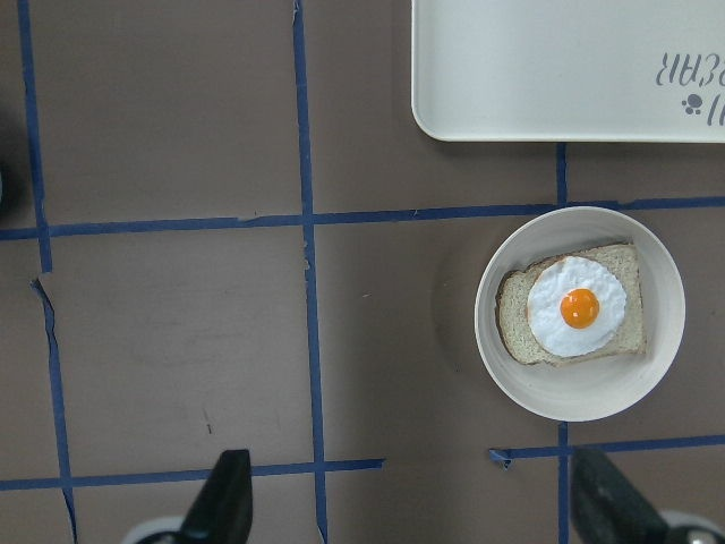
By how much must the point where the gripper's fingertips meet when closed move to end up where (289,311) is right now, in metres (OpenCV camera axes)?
(-0.084, -0.023, 0.334)

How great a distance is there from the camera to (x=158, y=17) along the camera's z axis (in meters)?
0.47

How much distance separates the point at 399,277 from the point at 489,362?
114mm

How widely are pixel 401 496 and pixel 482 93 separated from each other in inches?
15.44

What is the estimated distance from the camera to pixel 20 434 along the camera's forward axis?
1.613ft

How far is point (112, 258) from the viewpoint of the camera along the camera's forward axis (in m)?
0.48

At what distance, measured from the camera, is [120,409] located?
0.49 meters

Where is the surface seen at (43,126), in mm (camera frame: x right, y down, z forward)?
(-289, -133, 470)

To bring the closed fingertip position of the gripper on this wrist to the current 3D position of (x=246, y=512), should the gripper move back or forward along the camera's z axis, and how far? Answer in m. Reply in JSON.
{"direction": "back", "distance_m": 0.019}

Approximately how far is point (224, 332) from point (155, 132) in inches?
7.60

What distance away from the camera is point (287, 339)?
0.50 metres

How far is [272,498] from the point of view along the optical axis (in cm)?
50.9

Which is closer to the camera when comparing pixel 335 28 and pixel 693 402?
pixel 335 28

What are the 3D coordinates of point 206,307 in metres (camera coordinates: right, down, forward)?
(-0.148, 0.031, 0.490)

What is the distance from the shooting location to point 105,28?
465 millimetres

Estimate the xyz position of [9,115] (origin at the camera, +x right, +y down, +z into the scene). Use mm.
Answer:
(-318, -142, 467)

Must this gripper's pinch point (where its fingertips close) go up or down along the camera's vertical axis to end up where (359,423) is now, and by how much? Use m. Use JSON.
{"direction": "down", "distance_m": 0.086}

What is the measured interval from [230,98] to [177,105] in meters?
0.05

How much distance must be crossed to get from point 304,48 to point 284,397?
323 mm

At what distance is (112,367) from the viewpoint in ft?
1.61

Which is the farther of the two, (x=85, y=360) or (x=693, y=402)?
(x=693, y=402)

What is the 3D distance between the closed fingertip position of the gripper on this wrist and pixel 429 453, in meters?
0.38

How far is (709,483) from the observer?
529mm

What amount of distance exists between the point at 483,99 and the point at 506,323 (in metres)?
0.21
